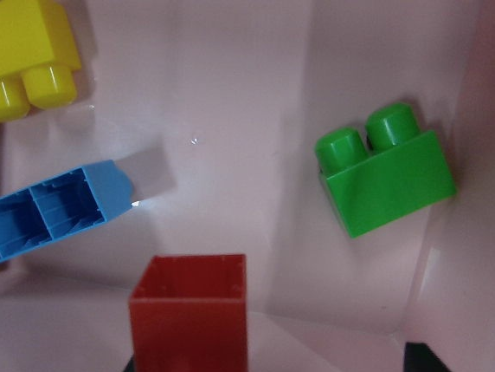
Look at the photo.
Q: Report the depth value at the green block at (377, 186).
A: Roughly 22.1 cm.
Q: What's the camera's distance to the yellow block at (23, 48)?
A: Approximately 21.8 cm.
Q: Find the true width of the green block at (377, 186).
A: It measures about 6.4 cm.
Q: In three-dimensional space, how far apart are the green block at (377, 186) and the yellow block at (23, 48)?
A: Straight line: 20.9 cm.
